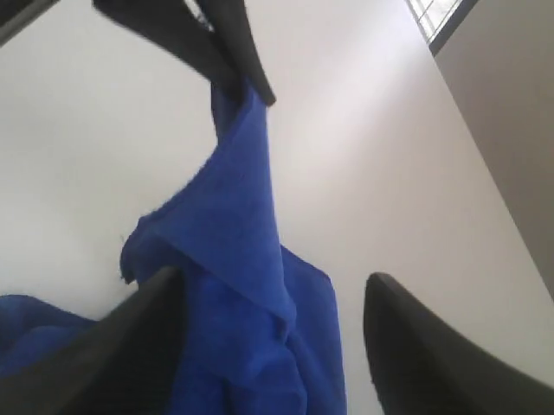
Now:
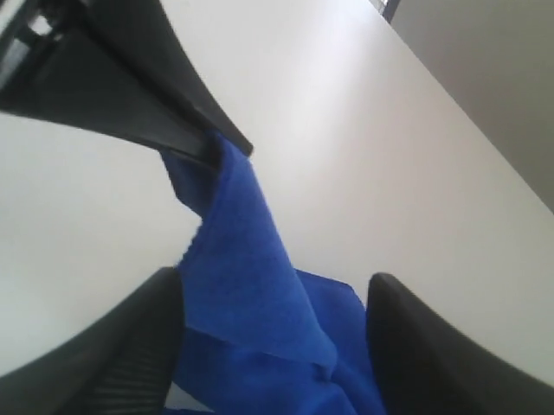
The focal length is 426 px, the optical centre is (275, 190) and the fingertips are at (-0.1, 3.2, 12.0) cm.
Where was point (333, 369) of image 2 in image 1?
[289, 332]
